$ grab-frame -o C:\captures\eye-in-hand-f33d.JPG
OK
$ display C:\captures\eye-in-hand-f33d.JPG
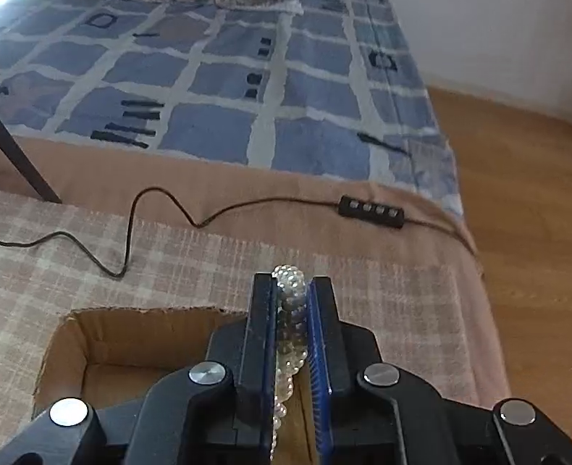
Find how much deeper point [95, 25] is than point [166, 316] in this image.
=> 48.5cm
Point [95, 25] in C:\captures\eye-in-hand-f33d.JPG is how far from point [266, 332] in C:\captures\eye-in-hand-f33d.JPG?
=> 87.4cm
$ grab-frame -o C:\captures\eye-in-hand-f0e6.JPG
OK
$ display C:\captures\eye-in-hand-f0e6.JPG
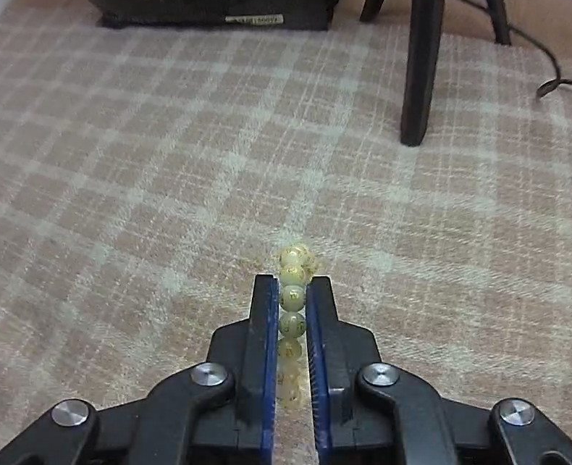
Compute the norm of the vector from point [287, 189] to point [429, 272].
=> 8.8cm
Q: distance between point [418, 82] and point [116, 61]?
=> 24.5cm
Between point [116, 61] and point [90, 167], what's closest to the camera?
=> point [90, 167]
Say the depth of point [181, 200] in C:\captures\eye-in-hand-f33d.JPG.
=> 43.6cm
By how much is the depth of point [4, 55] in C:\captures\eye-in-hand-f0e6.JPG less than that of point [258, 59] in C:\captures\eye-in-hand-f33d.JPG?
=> 36.6cm
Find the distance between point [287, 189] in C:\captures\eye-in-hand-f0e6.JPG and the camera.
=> 24.2cm
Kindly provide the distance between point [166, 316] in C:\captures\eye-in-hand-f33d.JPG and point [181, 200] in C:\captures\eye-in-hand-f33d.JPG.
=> 18.3cm
